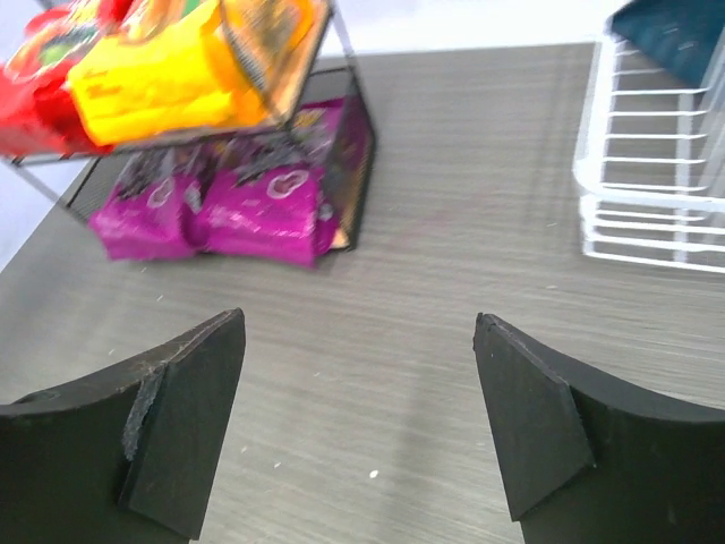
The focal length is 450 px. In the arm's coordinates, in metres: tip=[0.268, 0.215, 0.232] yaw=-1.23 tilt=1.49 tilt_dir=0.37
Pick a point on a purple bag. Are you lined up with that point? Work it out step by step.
Purple bag: pixel (144, 223)
Spot straight below the gripper: (450, 460)
Error right in the image ≈ -0.270 m
Error up in the image ≈ 0.221 m
Image right, in the arm's axes = (cos(yaw), sin(yaw)) = (cos(-1.23), sin(-1.23)) = (0.334, -0.942)
Image up, in the arm's axes = (-sin(yaw), cos(yaw)) = (0.942, 0.334)
Move = error right × image right + error up × image up = -0.270 × (0.334, -0.942) + 0.221 × (0.942, 0.334) = (0.118, 0.328) m
New position = tip + move = (0.268, 0.215) + (0.118, 0.328) = (0.386, 0.543) m
Distance to move = √(0.118² + 0.328²) = 0.349 m
Lined up (within 0.02 m)? 0.349 ≥ 0.02, so no
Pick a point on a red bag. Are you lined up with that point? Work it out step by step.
Red bag: pixel (39, 113)
Spot straight below the gripper: (450, 460)
Error right in the image ≈ -0.241 m
Error up in the image ≈ 0.203 m
Image right, in the arm's axes = (cos(yaw), sin(yaw)) = (cos(-1.23), sin(-1.23)) = (0.334, -0.942)
Image up, in the arm's axes = (-sin(yaw), cos(yaw)) = (0.942, 0.334)
Move = error right × image right + error up × image up = -0.241 × (0.334, -0.942) + 0.203 × (0.942, 0.334) = (0.111, 0.295) m
New position = tip + move = (0.268, 0.215) + (0.111, 0.295) = (0.379, 0.510) m
Distance to move = √(0.111² + 0.295²) = 0.315 m
Lined up (within 0.02 m)? 0.315 ≥ 0.02, so no
